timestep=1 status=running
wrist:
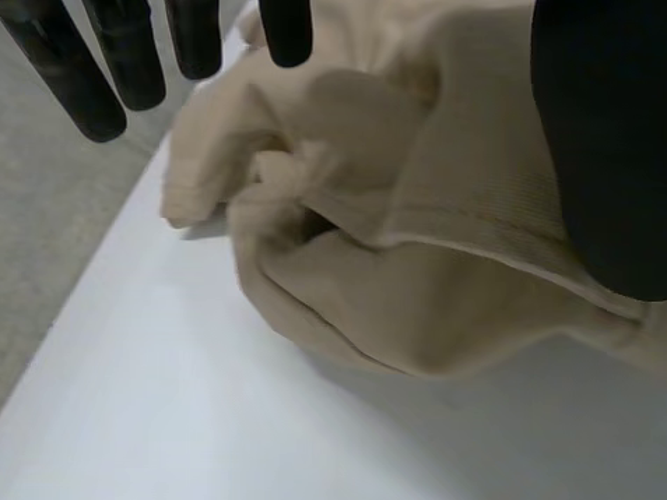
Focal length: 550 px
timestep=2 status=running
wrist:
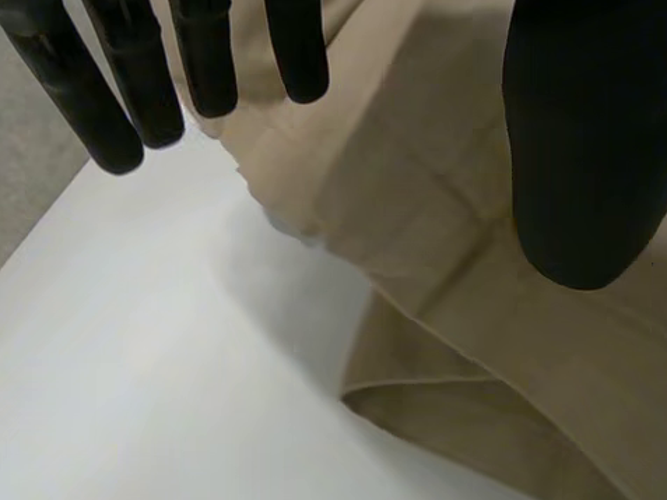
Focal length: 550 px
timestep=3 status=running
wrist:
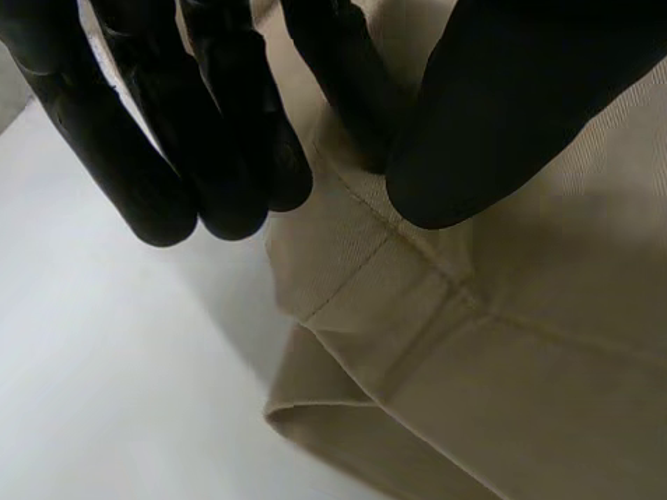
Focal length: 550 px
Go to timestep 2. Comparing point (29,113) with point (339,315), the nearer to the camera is point (339,315).
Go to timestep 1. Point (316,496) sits 0.197 meters from the camera.
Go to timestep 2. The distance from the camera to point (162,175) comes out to 0.411 meters.
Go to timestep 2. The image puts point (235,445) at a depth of 0.205 meters.
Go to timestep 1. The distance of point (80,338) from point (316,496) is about 0.370 meters.
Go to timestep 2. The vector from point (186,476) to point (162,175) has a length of 0.258 meters.
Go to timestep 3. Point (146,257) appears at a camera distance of 0.233 meters.
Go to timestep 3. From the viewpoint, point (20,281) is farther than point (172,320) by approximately 0.089 meters.
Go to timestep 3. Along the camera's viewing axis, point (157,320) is 0.203 meters out.
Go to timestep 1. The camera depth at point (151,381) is 0.338 meters.
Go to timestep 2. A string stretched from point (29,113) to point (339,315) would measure 0.483 meters.
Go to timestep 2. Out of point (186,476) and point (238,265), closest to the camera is point (186,476).
